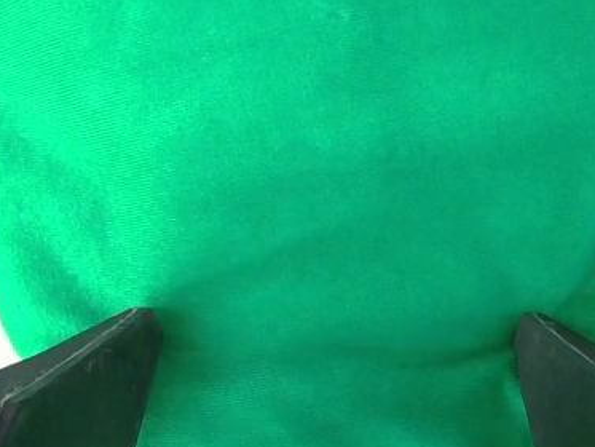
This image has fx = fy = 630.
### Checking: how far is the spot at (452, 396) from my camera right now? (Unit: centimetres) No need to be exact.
Close to 14 centimetres.

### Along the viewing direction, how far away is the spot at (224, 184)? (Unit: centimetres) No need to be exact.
I'd estimate 14 centimetres.

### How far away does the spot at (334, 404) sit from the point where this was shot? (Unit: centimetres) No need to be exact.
About 14 centimetres from the camera.

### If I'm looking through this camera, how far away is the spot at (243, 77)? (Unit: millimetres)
Looks like 137 millimetres.

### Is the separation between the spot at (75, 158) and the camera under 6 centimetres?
No

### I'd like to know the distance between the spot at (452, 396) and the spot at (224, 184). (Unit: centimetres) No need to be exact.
Somewhere around 7 centimetres.

